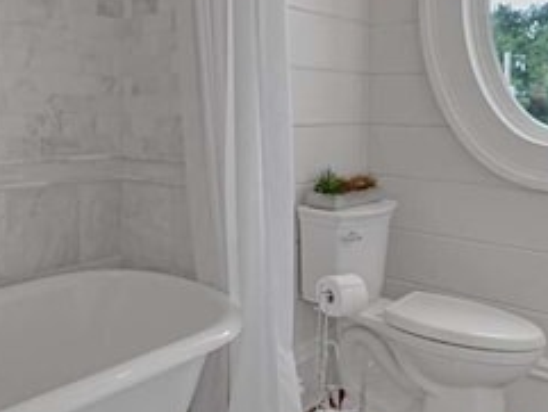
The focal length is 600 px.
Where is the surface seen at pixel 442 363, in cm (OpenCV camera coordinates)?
(52, 50, 222)

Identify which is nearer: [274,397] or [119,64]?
[274,397]

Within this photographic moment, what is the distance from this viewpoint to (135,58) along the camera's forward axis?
94.1 inches

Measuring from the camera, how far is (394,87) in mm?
2711

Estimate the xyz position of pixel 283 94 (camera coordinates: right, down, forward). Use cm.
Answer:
(1, -36, 187)

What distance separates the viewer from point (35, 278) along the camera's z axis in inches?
86.1

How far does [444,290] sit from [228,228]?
121 cm

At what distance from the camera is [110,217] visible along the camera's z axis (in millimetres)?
2476

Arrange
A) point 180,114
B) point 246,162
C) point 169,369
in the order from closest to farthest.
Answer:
point 169,369
point 246,162
point 180,114

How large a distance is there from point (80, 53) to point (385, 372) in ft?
5.64

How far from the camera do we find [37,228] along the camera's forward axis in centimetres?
220

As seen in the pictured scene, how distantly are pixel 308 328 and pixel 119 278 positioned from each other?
0.79 meters

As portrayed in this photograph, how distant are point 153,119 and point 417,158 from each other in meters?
1.15

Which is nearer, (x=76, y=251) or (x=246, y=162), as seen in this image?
(x=246, y=162)

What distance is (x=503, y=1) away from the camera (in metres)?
2.54

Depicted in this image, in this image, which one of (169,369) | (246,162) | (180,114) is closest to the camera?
(169,369)

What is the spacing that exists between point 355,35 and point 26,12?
1.41 meters

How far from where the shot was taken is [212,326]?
1.73 meters

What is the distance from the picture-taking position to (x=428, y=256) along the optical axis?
276 cm

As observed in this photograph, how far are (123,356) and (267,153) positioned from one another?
0.90 m

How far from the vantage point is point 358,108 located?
8.93ft

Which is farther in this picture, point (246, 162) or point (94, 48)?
point (94, 48)

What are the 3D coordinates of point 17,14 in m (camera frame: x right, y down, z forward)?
(-0.96, -0.71, 2.02)
